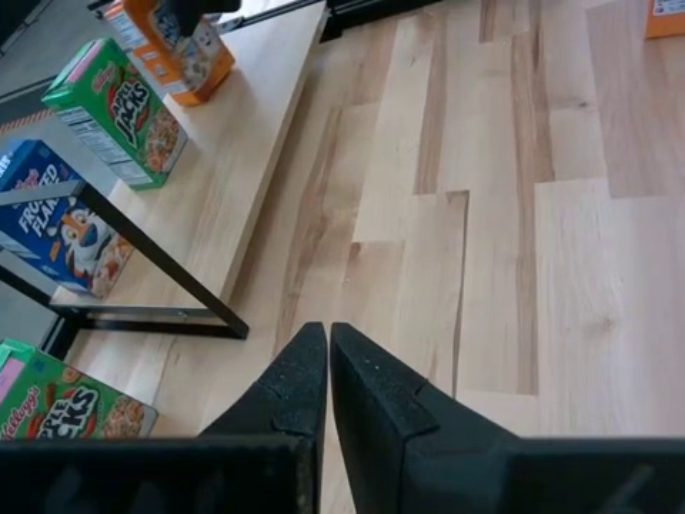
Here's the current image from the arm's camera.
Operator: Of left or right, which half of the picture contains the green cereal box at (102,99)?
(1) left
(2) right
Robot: 1
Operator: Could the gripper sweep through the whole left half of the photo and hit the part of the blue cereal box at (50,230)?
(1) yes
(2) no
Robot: 1
